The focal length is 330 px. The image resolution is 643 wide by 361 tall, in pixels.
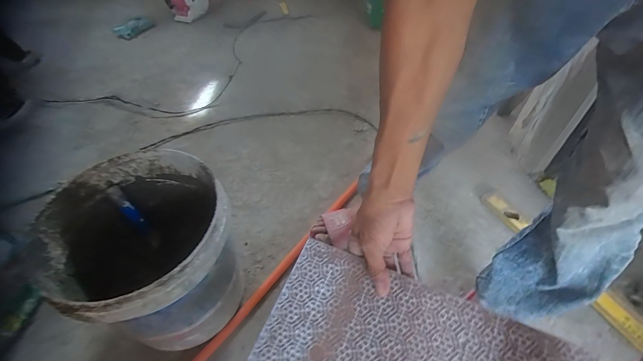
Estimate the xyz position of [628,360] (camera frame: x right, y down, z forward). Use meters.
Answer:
(0.618, 0.363, 0.675)

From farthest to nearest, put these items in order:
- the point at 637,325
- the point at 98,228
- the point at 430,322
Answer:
the point at 637,325, the point at 98,228, the point at 430,322

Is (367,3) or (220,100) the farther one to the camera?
(367,3)

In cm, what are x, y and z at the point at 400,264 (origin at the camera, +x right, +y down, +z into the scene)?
(10.0, 10.7, 42.3)

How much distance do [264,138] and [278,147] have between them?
0.07 meters

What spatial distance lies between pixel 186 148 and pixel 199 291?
66.8 centimetres

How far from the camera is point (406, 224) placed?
397 millimetres

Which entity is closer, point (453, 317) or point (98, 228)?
point (453, 317)

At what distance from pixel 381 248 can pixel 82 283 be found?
55.4 centimetres

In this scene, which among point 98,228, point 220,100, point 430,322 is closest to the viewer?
point 430,322

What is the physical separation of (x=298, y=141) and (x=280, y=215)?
0.985 feet

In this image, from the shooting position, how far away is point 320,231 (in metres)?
0.82

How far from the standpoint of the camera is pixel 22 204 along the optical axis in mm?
999

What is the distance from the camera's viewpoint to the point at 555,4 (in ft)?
1.41

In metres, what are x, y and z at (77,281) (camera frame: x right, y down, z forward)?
(-0.436, 0.181, 0.589)

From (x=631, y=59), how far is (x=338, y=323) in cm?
45.8

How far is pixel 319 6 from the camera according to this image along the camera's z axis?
1.85m

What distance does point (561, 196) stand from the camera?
468 mm

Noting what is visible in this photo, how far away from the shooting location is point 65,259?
582 mm

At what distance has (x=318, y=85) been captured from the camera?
5.349ft

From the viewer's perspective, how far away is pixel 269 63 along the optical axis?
1.55 meters

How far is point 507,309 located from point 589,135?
32.4 centimetres

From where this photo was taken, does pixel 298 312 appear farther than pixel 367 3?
No
